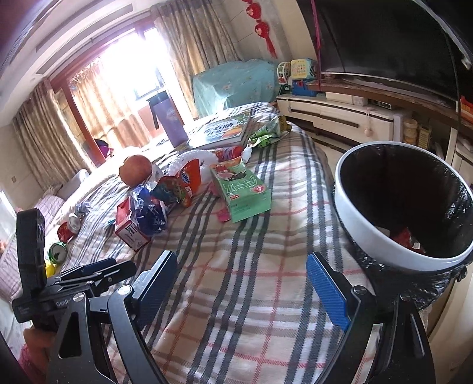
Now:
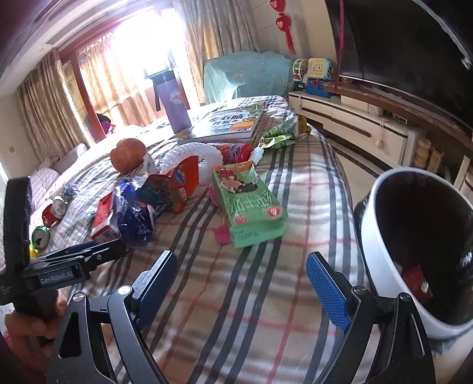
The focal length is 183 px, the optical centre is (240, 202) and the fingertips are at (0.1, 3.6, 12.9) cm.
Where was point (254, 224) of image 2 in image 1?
[245, 199]
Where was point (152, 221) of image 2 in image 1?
[164, 215]
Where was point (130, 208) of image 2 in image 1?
[146, 205]
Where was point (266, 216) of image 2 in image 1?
[253, 192]
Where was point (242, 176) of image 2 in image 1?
[234, 169]
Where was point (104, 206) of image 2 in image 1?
[122, 209]
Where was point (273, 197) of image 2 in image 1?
[259, 180]
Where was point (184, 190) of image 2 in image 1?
[190, 188]
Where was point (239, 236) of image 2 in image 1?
[234, 208]
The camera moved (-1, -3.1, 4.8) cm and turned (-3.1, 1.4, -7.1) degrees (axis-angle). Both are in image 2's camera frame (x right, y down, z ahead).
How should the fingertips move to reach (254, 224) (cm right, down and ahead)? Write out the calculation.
Match in image 1: (245, 199)
Lens distortion: small
Without the rotation = (245, 199) rotated by (3.1, -1.4, 7.1) degrees = (241, 189)
Parallax in y = 189 - 224 = -35 px
Pixels from centre = 189 - 202 = -13 px
Depth = (focal length * move down - pixels from centre * move ahead) / parallax = (183 * (-3.1) - (-13) * 4.8) / (-35) = (-567.3 - (-62.4)) / (-35) = -504.9 / (-35) = 14.4 cm
Right of the camera = (x - centre x) * depth / focal length = (254 - 240) * 14.4 / 183 = 1.1 cm
Down from the camera = (y - centre y) * depth / focal length = (224 - 202) * 14.4 / 183 = 1.7 cm
Offset = (right, down, depth) - fingertips = (1.1, 1.7, 14.4) - (0.1, 3.6, 12.9) = (1.0, -1.9, 1.5) cm
Between the fingers? no
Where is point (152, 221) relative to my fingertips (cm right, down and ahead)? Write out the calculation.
Match in image 1: (164, 215)
Lens distortion: too large to triangulate
Estimated depth ≈ 18.5 cm
Right of the camera ≈ -9.8 cm
Down from the camera ≈ 2.1 cm
Offset = (right, down, depth) - fingertips = (-9.8, 2.1, 18.5) - (0.1, 3.6, 12.9) = (-9.9, -1.5, 5.6) cm
Between the fingers? no
